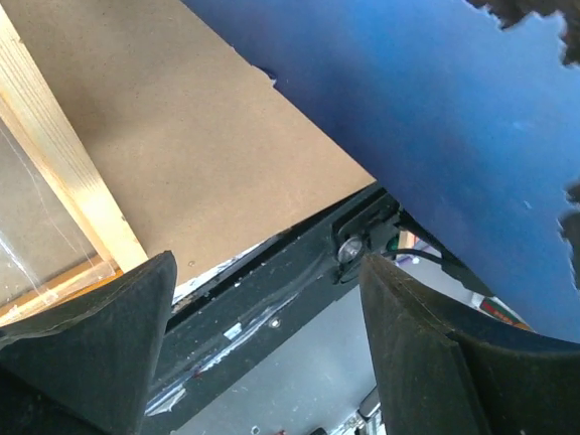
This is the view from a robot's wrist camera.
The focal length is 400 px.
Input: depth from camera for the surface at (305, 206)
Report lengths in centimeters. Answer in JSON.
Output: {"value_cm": 29.9}
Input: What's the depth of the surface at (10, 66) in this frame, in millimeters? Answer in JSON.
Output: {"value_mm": 130}
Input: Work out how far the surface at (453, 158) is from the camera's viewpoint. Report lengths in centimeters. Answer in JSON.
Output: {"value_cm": 9.8}
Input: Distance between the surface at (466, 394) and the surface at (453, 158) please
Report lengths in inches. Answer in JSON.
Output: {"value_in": 2.3}
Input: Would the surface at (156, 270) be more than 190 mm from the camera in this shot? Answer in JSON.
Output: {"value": false}
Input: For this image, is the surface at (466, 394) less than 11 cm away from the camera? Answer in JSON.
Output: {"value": true}
